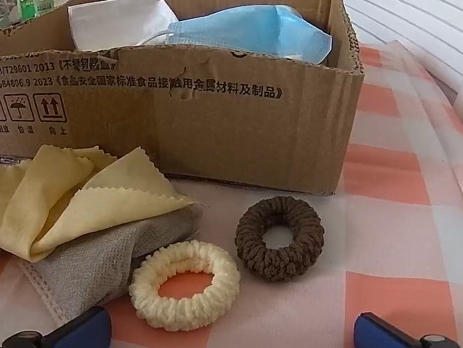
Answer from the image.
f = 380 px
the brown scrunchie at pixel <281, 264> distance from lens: 6.4 inches
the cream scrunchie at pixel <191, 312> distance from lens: 5.8 inches
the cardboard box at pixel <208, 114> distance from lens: 7.1 inches
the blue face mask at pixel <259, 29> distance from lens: 11.0 inches
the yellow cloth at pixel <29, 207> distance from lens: 6.2 inches
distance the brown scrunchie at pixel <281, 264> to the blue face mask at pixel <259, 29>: 8.4 inches
